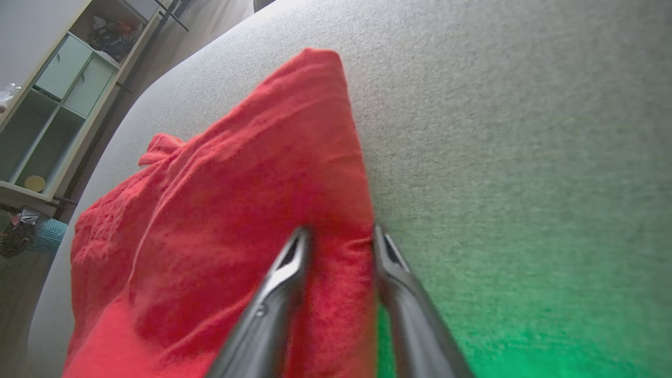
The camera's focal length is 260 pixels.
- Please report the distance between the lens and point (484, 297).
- Its depth is about 3.0 in.
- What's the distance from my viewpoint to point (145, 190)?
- Depth: 6.1 in.
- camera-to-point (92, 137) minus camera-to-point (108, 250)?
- 60.2 in more distance.
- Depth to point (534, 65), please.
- The depth is 3.6 in.
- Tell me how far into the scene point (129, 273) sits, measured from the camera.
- Estimated at 5.8 in.
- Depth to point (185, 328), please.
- 4.4 in, roughly.
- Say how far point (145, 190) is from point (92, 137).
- Around 87.3 in.
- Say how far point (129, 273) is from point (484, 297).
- Around 7.1 in.
